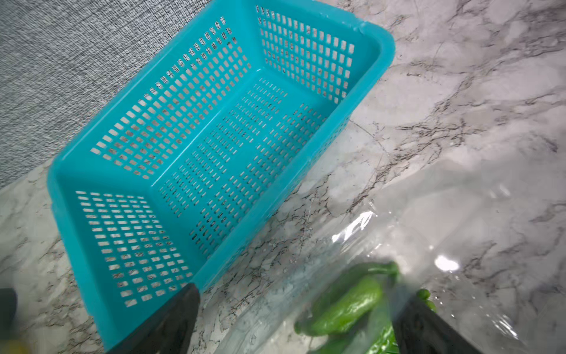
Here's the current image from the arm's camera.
Figure out whether the teal basket at [379, 46] lies left or right of the hand. -> Right
how far is the pepper at [345, 309] off the gripper centerline, left or right? [meters] -> 0.05 m right
Along the gripper's forward direction, how far do the fingertips have left to the teal basket at [379, 46]? [meters] -> 0.15 m
